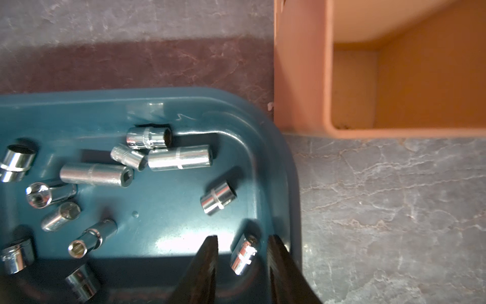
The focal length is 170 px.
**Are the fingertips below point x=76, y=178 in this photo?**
yes

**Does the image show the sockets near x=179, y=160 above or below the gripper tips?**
above

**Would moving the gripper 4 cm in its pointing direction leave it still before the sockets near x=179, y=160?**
yes

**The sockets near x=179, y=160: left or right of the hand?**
left

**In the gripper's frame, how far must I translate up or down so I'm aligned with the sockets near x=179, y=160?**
up by 2.2 cm

